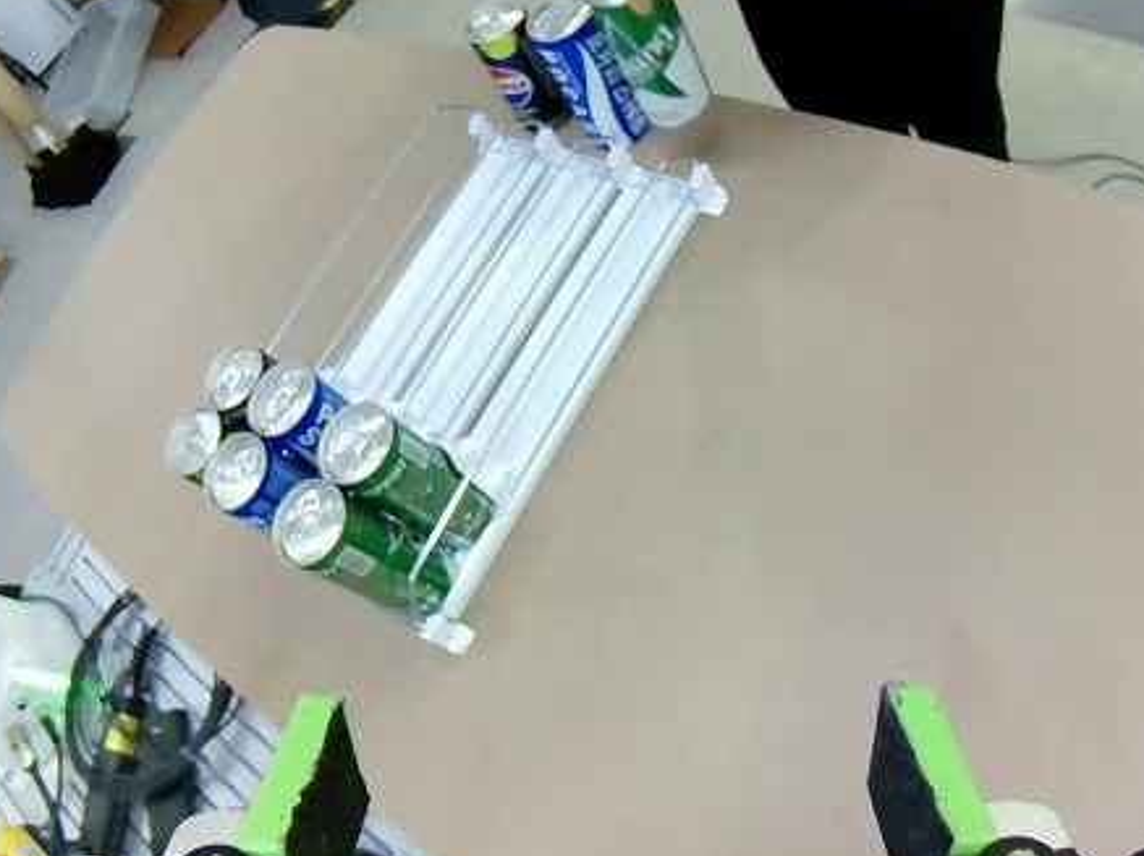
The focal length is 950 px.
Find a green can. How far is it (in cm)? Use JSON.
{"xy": [370, 454], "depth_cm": 52.7}
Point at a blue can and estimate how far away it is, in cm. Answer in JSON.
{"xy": [250, 477], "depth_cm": 55.1}
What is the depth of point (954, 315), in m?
0.596
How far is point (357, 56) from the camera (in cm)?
94.8
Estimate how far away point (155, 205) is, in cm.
97.8
